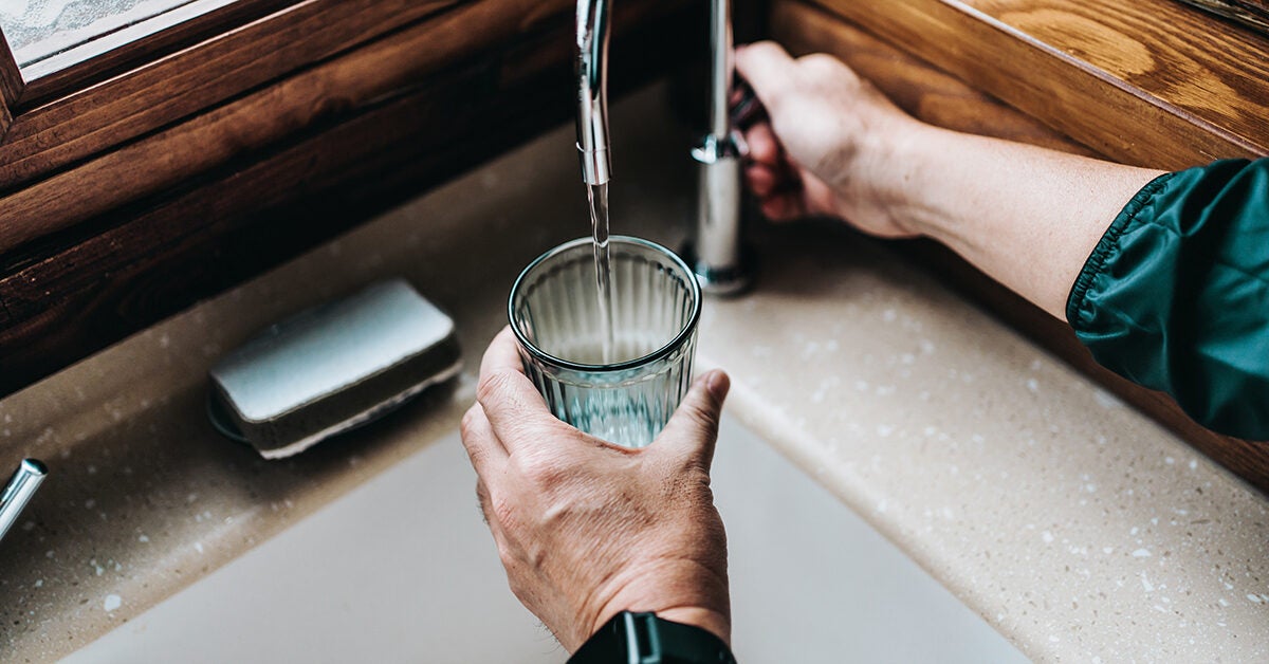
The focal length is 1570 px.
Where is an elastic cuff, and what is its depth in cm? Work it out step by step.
Location: (1109, 246)
Edge pixels: (1066, 320), (1165, 172)
Span in the image = √((1165 − 1066)² + (320 − 172)²) = 178 px
Real span ≈ 7.6 cm
Depth = focal length × real span ÷ span in the image = 1570 × 7.6 ÷ 178 = 67.0 cm
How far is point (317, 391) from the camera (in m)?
0.72
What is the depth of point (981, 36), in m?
0.73
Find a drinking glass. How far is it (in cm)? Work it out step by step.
Location: (635, 336)
Edge pixels: (576, 240), (645, 443)
Span in the image = √((645 − 576)² + (443 − 240)²) = 214 px
Real span ≈ 9.6 cm
Depth = focal length × real span ÷ span in the image = 1570 × 9.6 ÷ 214 = 70.4 cm
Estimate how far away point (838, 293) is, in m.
0.83
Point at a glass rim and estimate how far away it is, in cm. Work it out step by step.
Location: (628, 362)
Edge pixels: (507, 316), (699, 301)
Span in the image = √((699 − 507)² + (316 − 301)²) = 193 px
Real span ≈ 7.9 cm
Depth = focal length × real span ÷ span in the image = 1570 × 7.9 ÷ 193 = 64.3 cm
